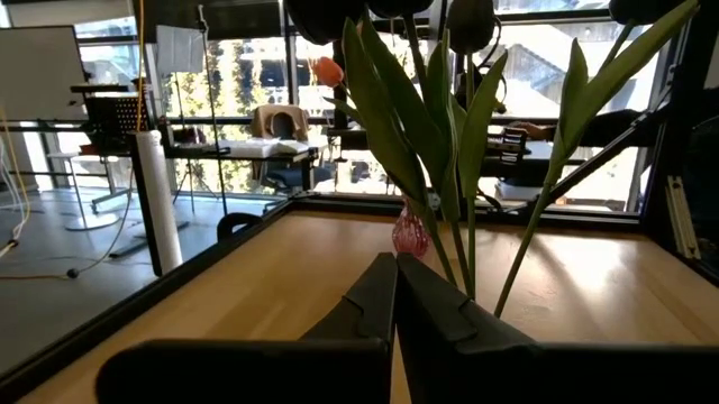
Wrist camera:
**Question:** Find the depth of the surface at x=63, y=181. Answer in a sentence.
**Answer:** That's 3.88m.

**Question:** Camera distance of the surface at x=164, y=156? Answer in a sentence.
**Answer:** I'd say 2.16m.

**Question:** Report the depth value at the surface at x=676, y=71. Tell me briefly.
**Answer:** 0.59m from the camera.

**Question:** Find the depth of the surface at x=126, y=125. Answer in a sentence.
**Answer:** I'd estimate 2.14m.

**Question:** Let me know the depth of the surface at x=39, y=52. Tell me briefly.
**Answer:** Close to 3.40m.

